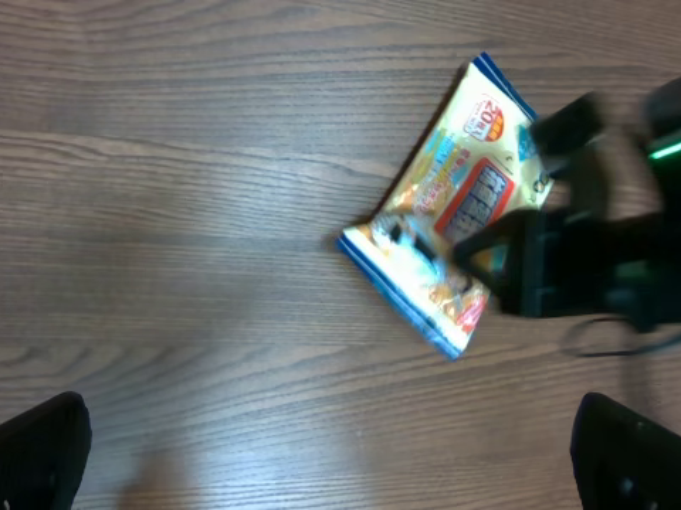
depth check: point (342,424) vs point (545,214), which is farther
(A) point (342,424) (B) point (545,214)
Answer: (A) point (342,424)
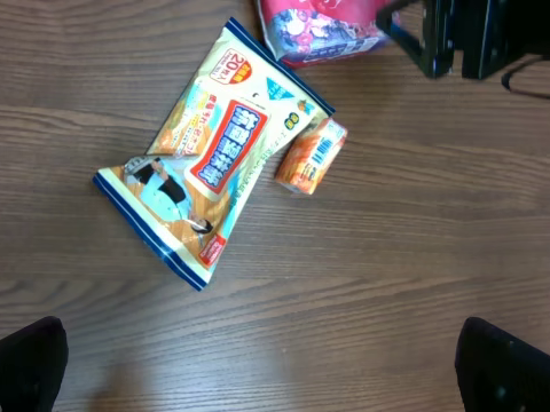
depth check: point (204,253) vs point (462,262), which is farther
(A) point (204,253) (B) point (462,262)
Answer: (B) point (462,262)
